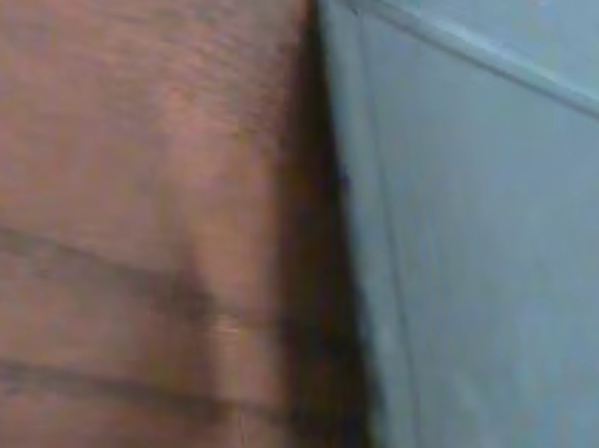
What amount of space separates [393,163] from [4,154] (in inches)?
1.94

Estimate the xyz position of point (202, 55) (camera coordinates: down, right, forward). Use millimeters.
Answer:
(-19, -11, 109)

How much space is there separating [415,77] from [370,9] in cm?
1.1

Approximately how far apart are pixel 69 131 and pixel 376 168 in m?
0.039

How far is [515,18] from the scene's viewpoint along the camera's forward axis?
140mm

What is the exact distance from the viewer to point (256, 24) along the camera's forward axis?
0.371 feet

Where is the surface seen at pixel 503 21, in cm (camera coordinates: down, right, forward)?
(-2.9, 2.9, 13.8)

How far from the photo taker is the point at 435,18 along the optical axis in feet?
0.424

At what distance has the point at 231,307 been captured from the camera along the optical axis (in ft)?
0.375

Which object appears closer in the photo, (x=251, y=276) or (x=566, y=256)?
(x=251, y=276)

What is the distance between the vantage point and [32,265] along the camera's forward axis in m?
0.097

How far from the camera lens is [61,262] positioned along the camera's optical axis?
0.099 meters

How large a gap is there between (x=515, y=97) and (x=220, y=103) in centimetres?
5.1

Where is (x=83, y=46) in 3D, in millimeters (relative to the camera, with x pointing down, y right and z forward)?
(-19, -23, 99)

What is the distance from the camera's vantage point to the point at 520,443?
12.4cm

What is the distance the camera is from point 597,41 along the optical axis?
0.504ft

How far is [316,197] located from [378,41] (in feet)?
0.070

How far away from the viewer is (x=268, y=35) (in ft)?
0.375
